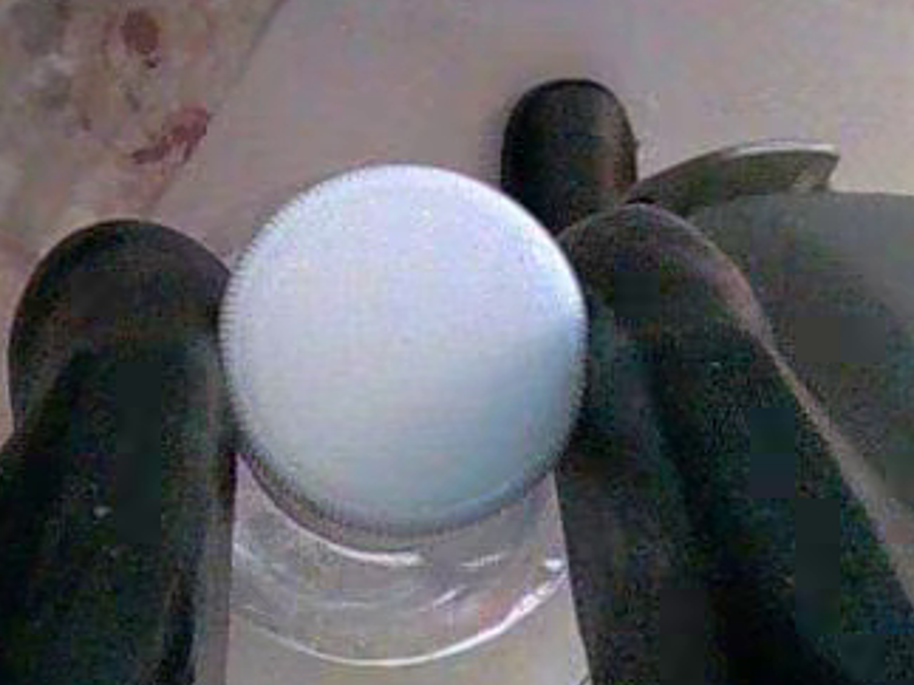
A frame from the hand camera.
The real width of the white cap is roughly 1.0 inches.
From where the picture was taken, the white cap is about 3.4 inches away.
